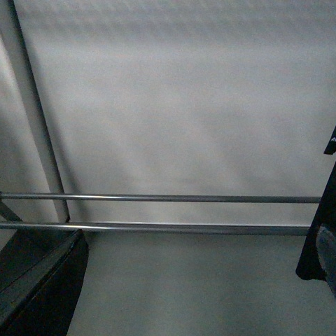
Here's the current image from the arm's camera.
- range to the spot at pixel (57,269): 7.8 cm.
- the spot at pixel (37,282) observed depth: 7.2 cm.
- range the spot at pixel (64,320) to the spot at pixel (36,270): 1.9 cm.
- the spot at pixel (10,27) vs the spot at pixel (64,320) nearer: The spot at pixel (64,320).
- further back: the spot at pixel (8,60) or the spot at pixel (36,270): The spot at pixel (8,60).
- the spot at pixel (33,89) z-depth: 118.0 cm.
